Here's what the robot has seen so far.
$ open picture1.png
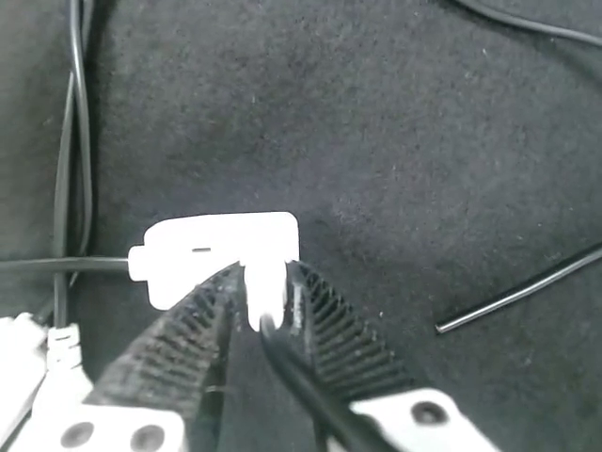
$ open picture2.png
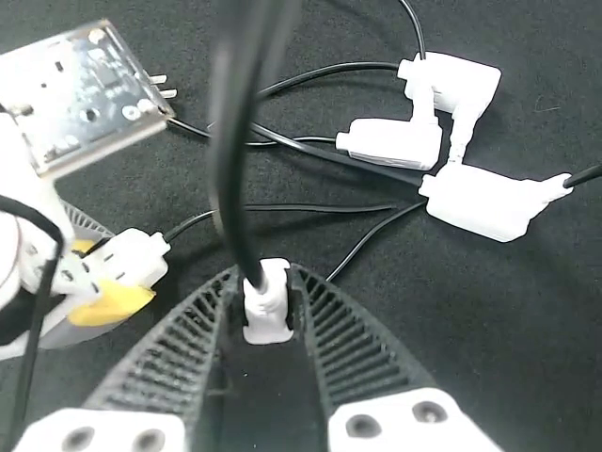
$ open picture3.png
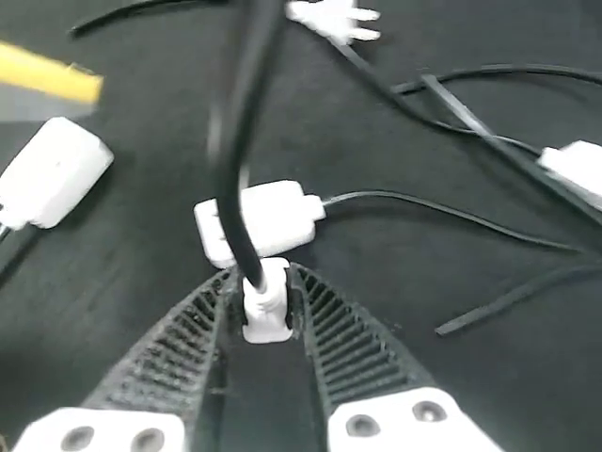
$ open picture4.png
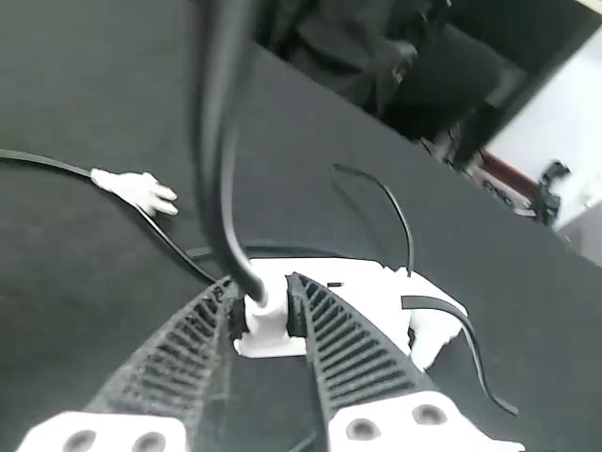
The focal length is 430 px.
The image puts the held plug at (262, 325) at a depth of 0.12 metres.
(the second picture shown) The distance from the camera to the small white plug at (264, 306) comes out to 0.12 metres.
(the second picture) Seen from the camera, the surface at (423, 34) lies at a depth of 0.29 metres.
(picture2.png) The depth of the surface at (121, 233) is 0.23 metres.
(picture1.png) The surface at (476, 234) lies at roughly 0.15 metres from the camera.
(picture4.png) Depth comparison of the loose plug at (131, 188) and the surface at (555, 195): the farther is the surface at (555, 195).
